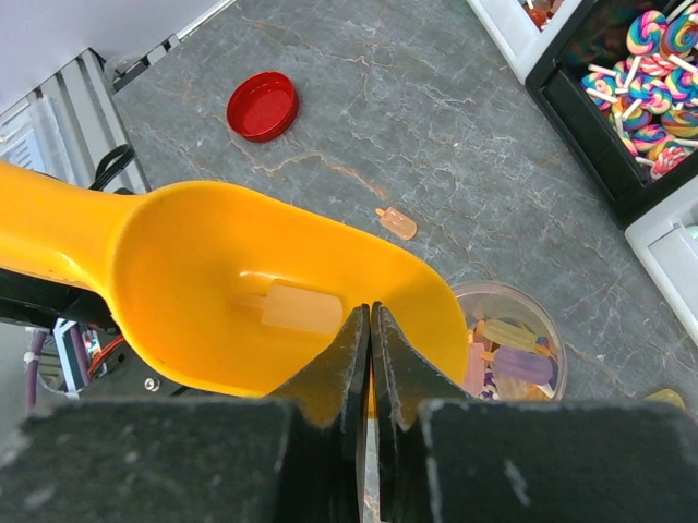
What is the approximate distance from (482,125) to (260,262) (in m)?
0.24

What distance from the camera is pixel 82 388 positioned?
0.38 meters

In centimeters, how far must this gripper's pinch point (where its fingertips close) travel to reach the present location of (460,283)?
17.3

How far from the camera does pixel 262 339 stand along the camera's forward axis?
0.15 m

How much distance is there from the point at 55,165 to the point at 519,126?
17.53 inches

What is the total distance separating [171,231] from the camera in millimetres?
132

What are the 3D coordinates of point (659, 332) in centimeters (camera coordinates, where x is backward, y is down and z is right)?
(-25.8, 4.1, 17.7)

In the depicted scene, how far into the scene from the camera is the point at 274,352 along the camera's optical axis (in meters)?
0.15

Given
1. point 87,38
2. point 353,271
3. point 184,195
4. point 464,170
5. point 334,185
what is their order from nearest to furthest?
point 184,195, point 353,271, point 464,170, point 334,185, point 87,38

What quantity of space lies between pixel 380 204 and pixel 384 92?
10.0 centimetres

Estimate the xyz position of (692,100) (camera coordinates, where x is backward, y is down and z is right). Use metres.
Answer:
(-0.276, -0.099, 0.211)

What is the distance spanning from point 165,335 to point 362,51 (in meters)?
0.34

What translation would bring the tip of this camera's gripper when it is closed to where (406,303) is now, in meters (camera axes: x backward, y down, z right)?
(-0.013, -0.003, 0.013)

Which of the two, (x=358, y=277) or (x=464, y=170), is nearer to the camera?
(x=358, y=277)

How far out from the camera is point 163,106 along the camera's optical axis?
18.34 inches

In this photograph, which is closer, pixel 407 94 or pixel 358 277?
pixel 358 277

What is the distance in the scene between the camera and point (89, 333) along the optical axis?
41.1 cm

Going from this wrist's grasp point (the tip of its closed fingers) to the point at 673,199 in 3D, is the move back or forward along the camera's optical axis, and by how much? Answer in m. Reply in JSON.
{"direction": "forward", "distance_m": 0.078}

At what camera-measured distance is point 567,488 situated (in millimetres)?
30

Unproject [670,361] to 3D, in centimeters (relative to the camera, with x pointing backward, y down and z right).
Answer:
(-25.2, 5.6, 18.0)

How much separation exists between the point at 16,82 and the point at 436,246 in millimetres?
508

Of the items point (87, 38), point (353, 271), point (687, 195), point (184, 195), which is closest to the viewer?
point (184, 195)

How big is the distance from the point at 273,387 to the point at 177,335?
3.0 centimetres

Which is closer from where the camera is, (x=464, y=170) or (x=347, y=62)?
(x=464, y=170)

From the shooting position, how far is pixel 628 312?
0.27m

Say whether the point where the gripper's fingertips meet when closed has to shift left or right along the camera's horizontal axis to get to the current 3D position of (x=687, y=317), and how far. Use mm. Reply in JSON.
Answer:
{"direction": "right", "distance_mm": 165}

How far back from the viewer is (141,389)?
35.7 centimetres
